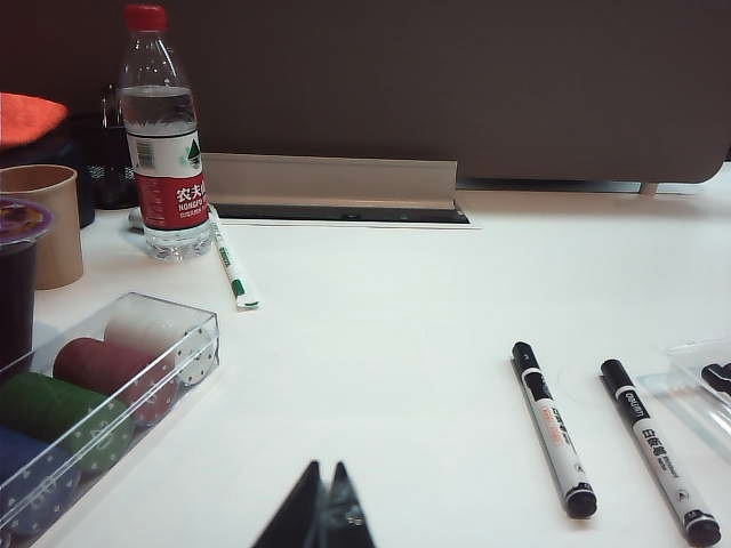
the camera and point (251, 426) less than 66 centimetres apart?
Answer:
yes
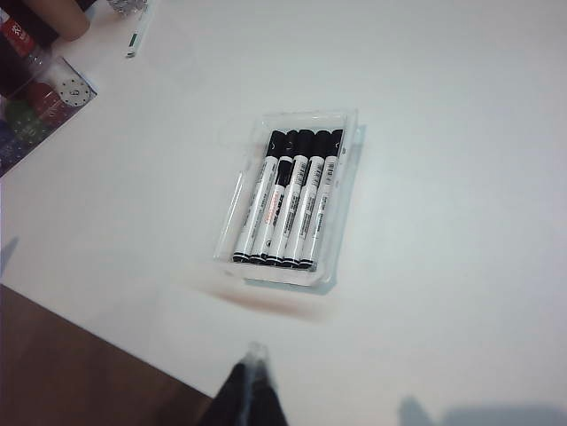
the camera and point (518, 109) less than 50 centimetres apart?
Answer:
yes
